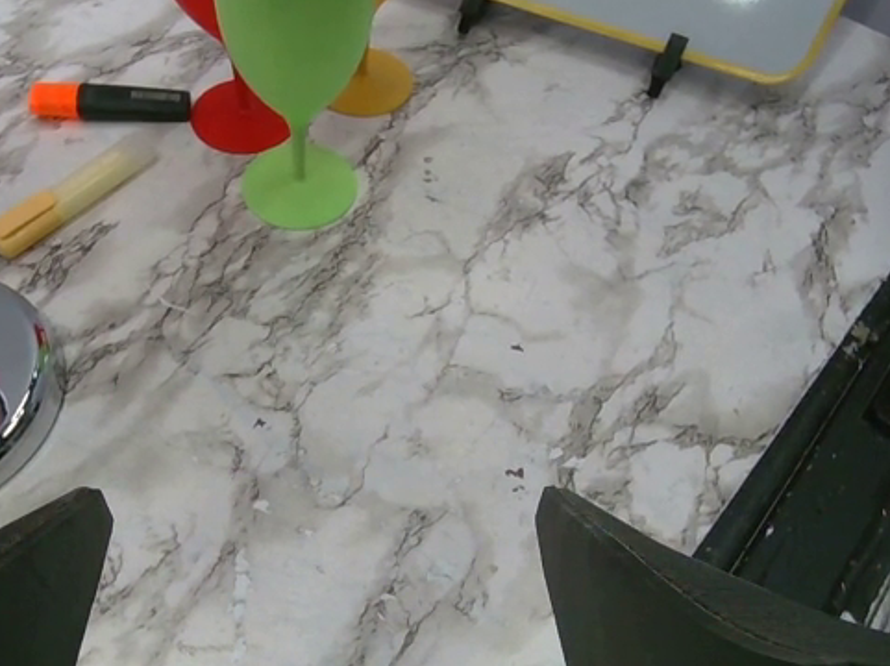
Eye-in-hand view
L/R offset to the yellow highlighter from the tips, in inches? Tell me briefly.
From here, 7.1 inches to the left.
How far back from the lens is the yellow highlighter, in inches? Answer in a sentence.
It's about 17.1 inches away.
